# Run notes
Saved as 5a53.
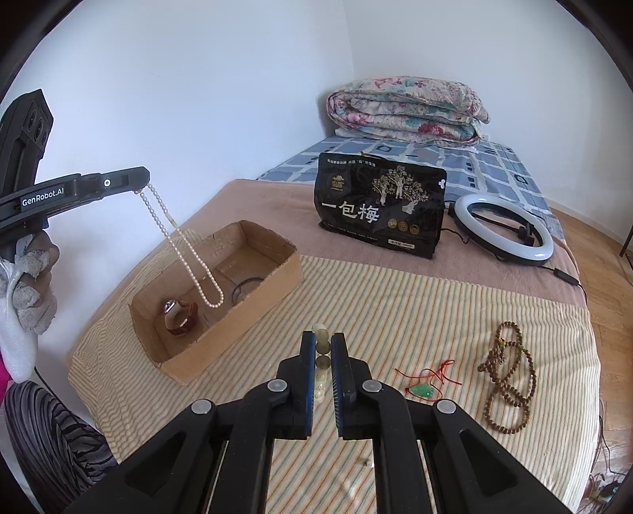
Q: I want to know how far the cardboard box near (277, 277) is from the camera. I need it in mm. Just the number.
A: 324
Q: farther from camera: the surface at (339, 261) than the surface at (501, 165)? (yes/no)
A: No.
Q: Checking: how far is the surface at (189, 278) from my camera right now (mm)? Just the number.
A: 392
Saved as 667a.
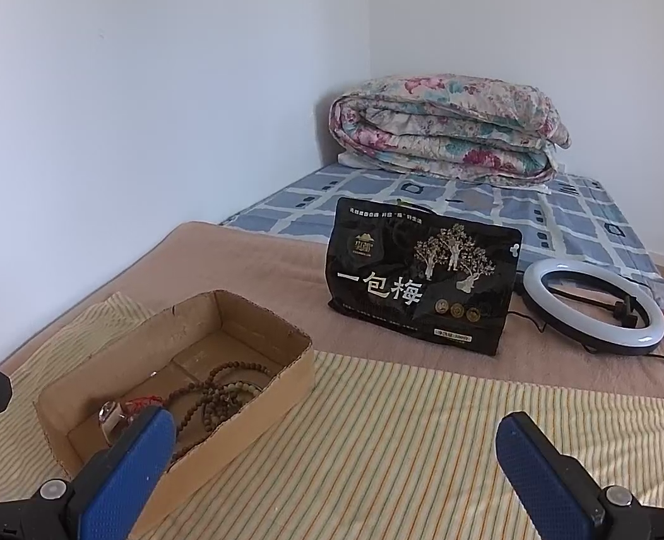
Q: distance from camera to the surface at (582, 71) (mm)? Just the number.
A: 1157
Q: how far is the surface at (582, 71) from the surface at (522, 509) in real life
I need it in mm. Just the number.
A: 1581
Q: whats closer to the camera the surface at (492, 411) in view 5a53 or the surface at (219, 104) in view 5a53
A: surface at (492, 411) in view 5a53
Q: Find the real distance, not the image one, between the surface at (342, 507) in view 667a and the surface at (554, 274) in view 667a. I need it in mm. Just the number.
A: 510
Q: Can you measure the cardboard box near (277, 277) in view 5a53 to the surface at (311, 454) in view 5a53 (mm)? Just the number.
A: 224
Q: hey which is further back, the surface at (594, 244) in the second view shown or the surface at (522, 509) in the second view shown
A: surface at (594, 244) in the second view shown
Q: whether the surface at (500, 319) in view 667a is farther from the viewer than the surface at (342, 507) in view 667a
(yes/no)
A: Yes.
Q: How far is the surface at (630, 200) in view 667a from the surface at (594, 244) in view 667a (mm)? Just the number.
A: 878
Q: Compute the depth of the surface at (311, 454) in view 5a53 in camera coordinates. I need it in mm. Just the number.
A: 204
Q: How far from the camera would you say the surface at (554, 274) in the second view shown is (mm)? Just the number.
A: 576
